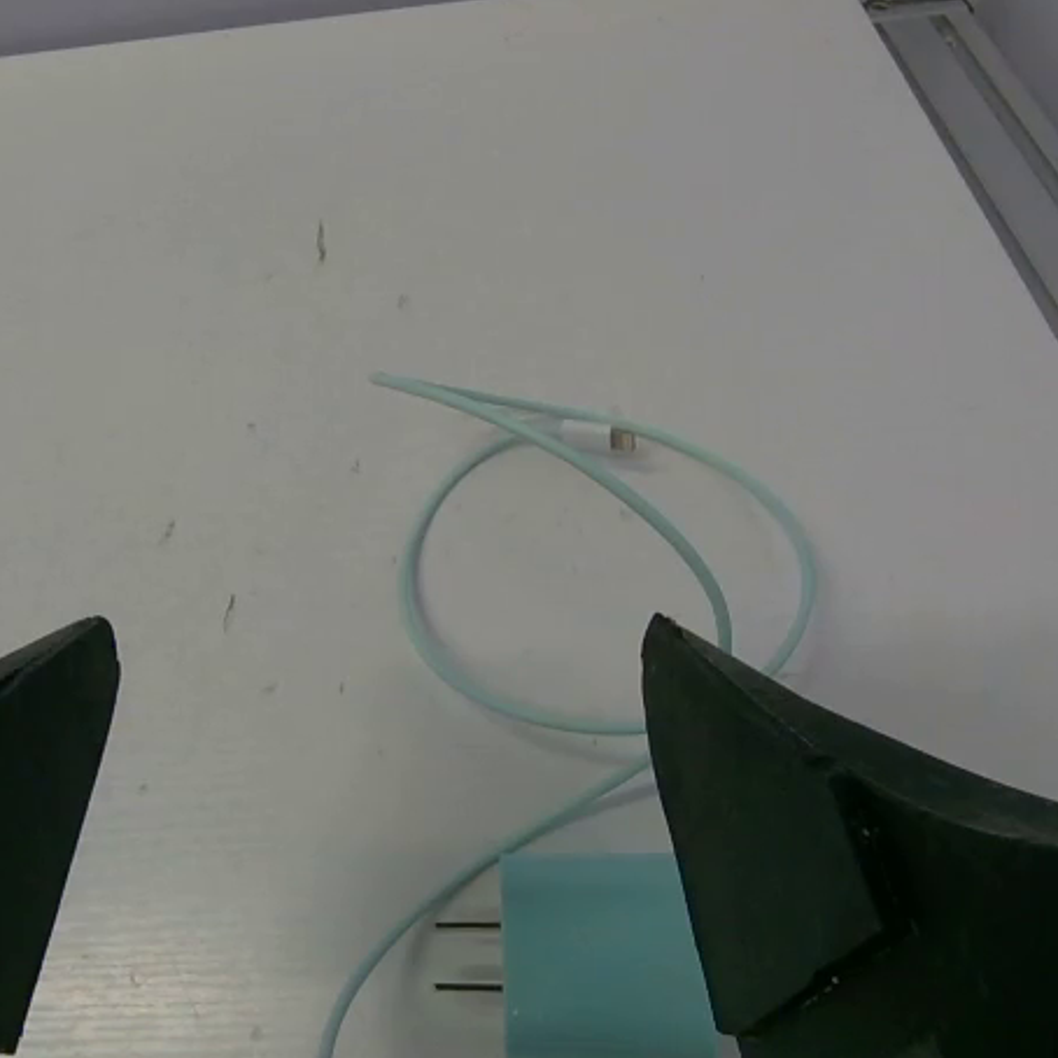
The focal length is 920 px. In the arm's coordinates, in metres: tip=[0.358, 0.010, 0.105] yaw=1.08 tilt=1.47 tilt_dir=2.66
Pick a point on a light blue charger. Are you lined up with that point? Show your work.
Light blue charger: pixel (607, 989)
Spot straight below the gripper: (432, 821)
Offset right in the picture ≈ 0.037 m
Offset up in the picture ≈ -0.042 m
Picture right, in the arm's axes = (cos(yaw), sin(yaw)) = (cos(1.08), sin(1.08)) = (0.471, 0.882)
Picture up, in the arm's axes = (-sin(yaw), cos(yaw)) = (-0.882, 0.471)
Move = offset right * picture right + offset up * picture up = 0.037 * (0.471, 0.882) + (-0.042) * (-0.882, 0.471) = (0.054, 0.013) m
Goal = tip + move = (0.358, 0.010) + (0.054, 0.013) = (0.412, 0.023) m
Length of the move = sqrt(0.054^2 + 0.013^2) = 0.056 m
Lined up (within 0.02 m)? 0.056 >= 0.02, so no
